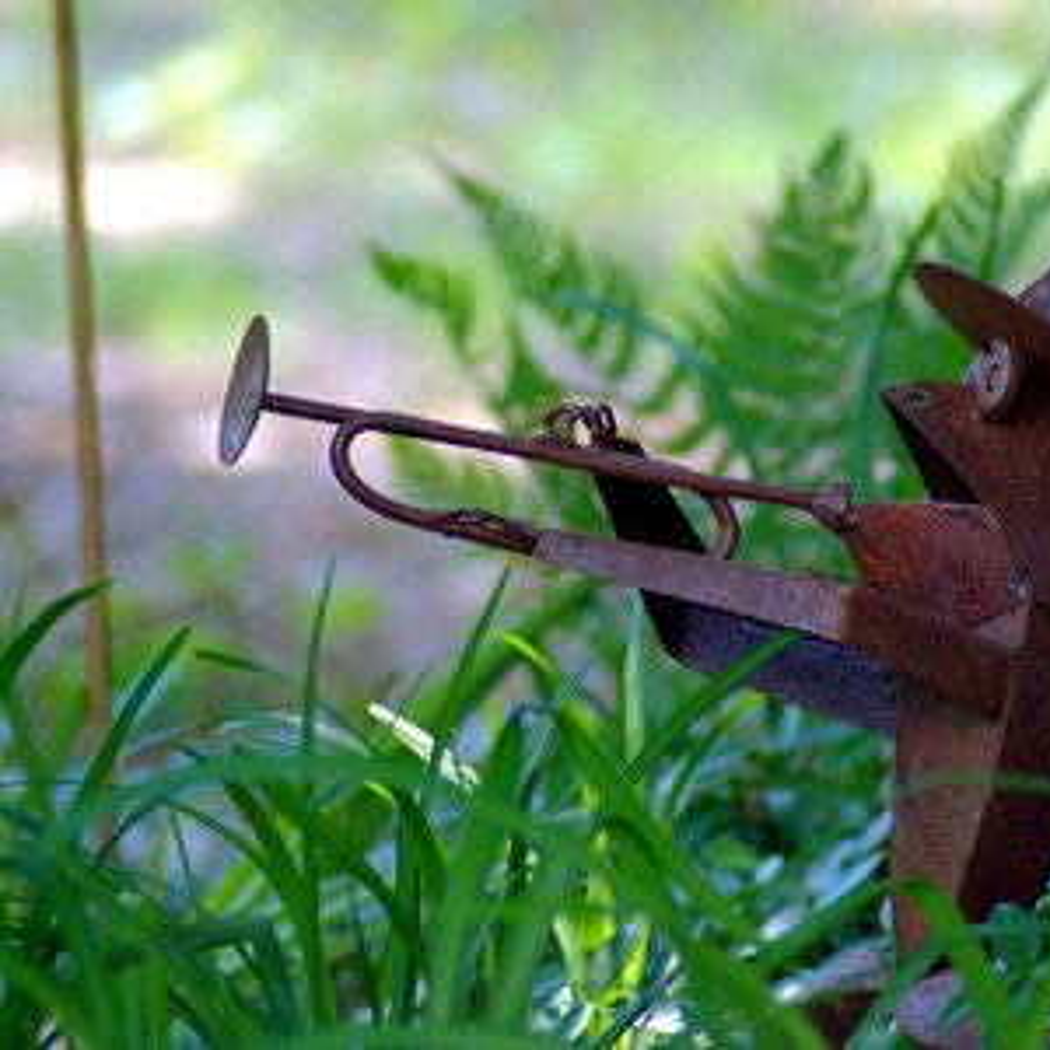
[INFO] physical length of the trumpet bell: 1.8 inches.
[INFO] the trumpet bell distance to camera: 44.8 inches.
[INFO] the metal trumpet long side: 7.7 inches.
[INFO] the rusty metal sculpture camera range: 45.2 inches.
